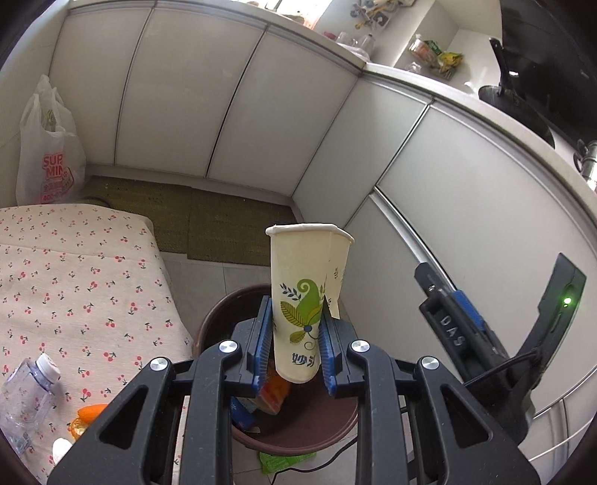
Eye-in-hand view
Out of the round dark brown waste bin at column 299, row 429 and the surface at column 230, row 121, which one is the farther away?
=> It's the surface at column 230, row 121.
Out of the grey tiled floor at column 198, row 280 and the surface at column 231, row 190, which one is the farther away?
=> It's the surface at column 231, row 190.
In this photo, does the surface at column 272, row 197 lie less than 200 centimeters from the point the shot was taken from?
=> Yes.
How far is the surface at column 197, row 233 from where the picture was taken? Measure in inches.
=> The depth is 29.5 inches.
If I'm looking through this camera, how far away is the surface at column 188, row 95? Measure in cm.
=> It's roughly 58.8 centimeters from the lens.
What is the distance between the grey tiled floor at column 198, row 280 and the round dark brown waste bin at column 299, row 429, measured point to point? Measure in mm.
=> My estimate is 483 millimeters.
